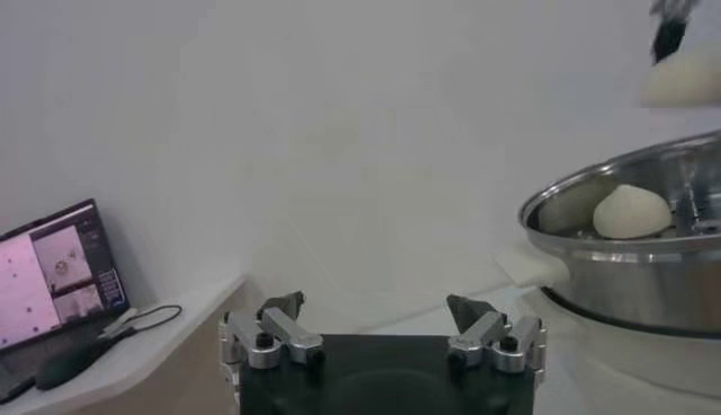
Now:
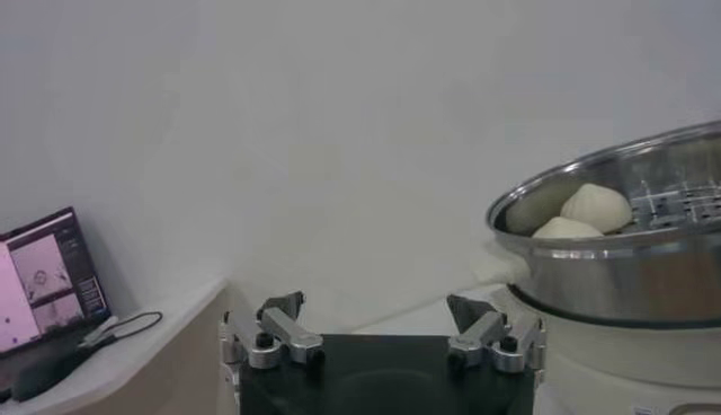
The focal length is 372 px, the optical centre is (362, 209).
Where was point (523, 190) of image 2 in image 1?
[556, 189]
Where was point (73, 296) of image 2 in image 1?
[93, 287]
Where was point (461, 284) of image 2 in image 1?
[480, 285]
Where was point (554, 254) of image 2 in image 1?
[594, 256]
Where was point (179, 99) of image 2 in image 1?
[201, 93]
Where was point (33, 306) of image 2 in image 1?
[54, 296]
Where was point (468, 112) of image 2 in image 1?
[493, 109]
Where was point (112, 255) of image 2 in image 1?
[131, 247]
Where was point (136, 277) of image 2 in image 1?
[155, 270]
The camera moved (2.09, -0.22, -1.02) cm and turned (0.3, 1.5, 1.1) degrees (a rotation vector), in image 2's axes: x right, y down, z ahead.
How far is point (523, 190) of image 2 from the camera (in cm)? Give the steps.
Match in image 1: (556, 189)
Lens distortion: small
With the camera's turn undone = (556, 189) rotated by (-0.3, -1.5, -1.1) degrees = (543, 188)
Parallax in x = 543 - 523 = 20 px
Pixels from centre = 543 - 362 = 181 px
Depth = (focal length * move right - pixels from centre * move ahead) / parallax = (372 * 2.09 - 181 * (-1.02)) / 20 = (777.48 - (-184.62)) / 20 = 962.1 / 20 = 48.1 cm
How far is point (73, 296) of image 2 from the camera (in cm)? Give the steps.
Match in image 1: (93, 287)
Lens distortion: small
With the camera's turn undone = (93, 287) rotated by (-0.3, -1.5, -1.1) degrees = (79, 296)
Parallax in x = 79 - 73 = 6 px, too small to triangulate
Estimated depth ~ 75.1 cm
